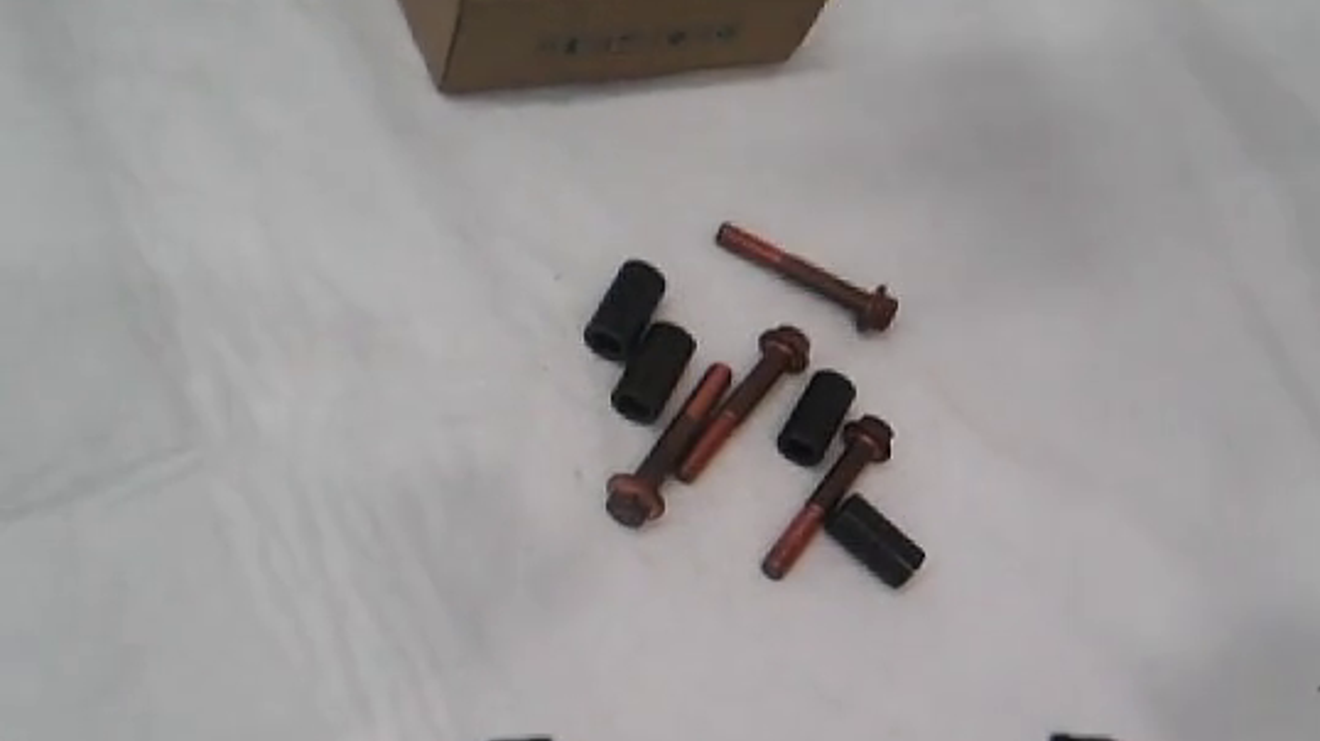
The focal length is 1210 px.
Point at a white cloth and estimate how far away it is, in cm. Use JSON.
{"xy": [1218, 231], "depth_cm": 57.5}
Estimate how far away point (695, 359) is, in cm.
43.5
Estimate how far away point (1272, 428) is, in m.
0.541
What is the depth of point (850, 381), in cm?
43.8
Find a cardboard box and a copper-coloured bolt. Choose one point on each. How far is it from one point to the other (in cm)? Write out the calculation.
Cardboard box: pixel (494, 28), depth: about 40.4 cm
Copper-coloured bolt: pixel (869, 435), depth: about 43.5 cm
Offset across the image: about 18.4 cm
Depth offset = 43.5 - 40.4 = 3.1 cm
Total distance = sqrt(offset across the image^2 + depth offset^2) = sqrt(18.4^2 + 3.1^2) = 18.7 cm
